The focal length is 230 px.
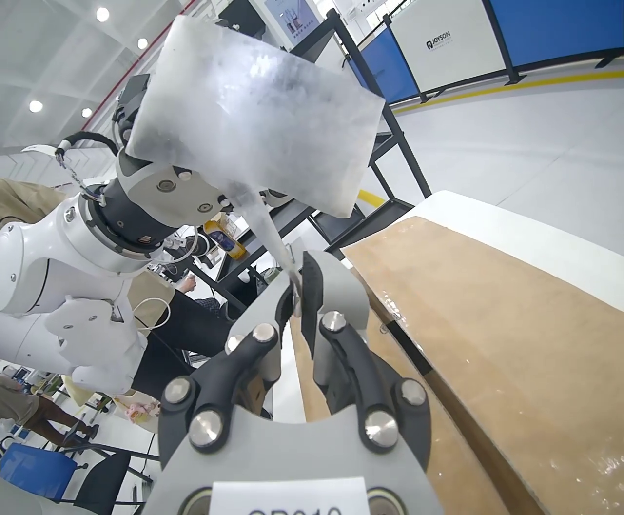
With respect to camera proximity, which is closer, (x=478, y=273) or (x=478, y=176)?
(x=478, y=273)

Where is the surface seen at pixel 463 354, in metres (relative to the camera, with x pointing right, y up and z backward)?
(0.119, -0.068, -0.173)

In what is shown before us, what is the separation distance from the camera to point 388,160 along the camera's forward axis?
2.346 metres

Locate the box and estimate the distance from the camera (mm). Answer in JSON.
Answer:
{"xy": [488, 312], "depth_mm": 189}

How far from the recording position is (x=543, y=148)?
1221 mm

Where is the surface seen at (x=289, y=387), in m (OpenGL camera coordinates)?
(-0.027, -0.256, -0.491)

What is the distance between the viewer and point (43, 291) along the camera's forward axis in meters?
0.191

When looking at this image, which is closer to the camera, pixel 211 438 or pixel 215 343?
pixel 211 438

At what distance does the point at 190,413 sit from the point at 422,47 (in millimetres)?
3585

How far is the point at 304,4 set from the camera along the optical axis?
9.174 ft

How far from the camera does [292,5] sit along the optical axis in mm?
2792

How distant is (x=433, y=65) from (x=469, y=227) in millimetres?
3073

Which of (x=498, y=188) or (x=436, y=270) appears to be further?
(x=498, y=188)

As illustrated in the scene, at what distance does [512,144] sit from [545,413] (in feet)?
6.348

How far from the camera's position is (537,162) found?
1185mm

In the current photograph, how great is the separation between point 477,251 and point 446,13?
9.998ft

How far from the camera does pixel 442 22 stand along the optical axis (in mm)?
2007

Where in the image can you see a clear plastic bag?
[253, 111]

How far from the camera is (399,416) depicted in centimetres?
6.8
